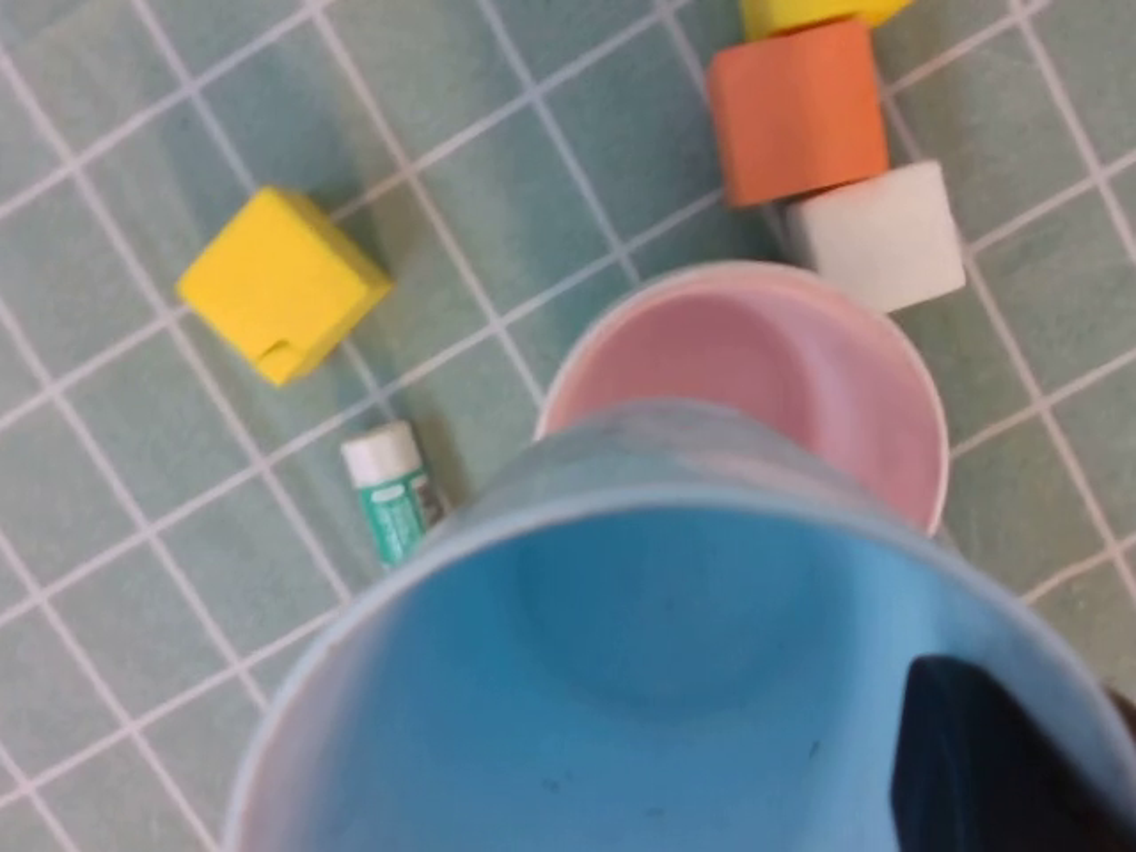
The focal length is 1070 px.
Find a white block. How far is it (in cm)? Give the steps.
Pixel: (879, 236)
Edge pixels: (860, 184), (901, 307)
Apparent size = sqrt((901 - 860)^2 + (307 - 184)^2) = 130 px
Actual size: about 3.2 cm
Depth = focal length * actual size / apparent size = 1070 * 3.2 / 130 = 26.3 cm
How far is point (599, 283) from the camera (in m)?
0.30
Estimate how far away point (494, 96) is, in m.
0.29
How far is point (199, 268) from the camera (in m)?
0.27
